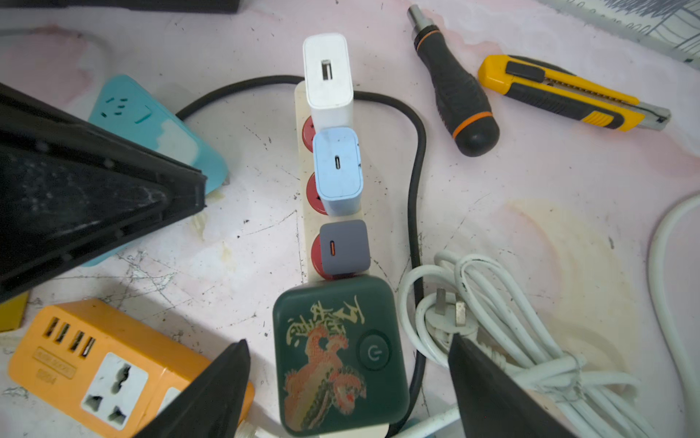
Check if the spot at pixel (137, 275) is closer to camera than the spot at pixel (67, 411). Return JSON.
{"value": false}
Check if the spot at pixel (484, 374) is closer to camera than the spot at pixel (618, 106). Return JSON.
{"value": true}
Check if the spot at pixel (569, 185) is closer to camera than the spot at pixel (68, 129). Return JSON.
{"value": false}
